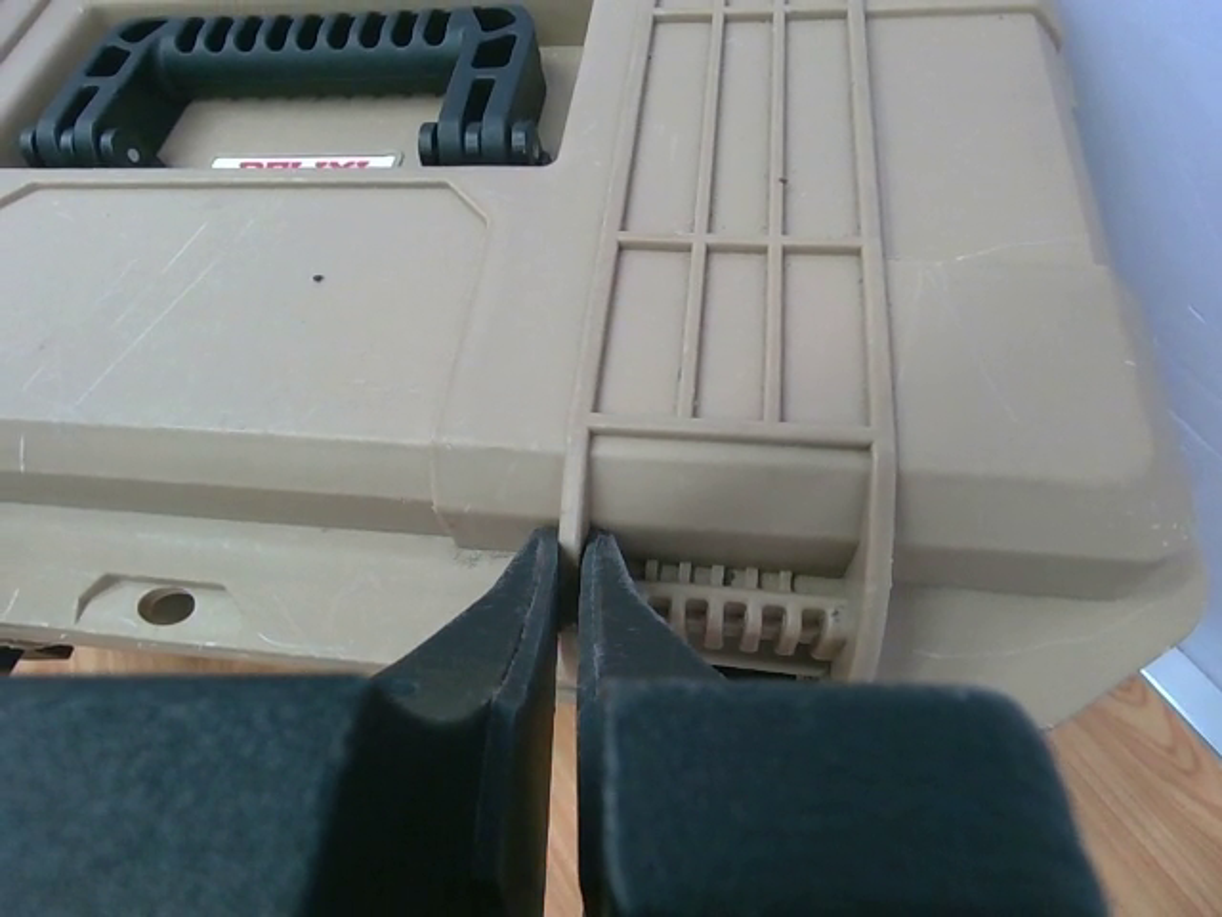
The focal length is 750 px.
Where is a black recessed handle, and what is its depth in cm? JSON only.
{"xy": [472, 56], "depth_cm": 20.7}
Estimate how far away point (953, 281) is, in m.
0.16
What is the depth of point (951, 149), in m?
0.18
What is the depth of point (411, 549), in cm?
16.9
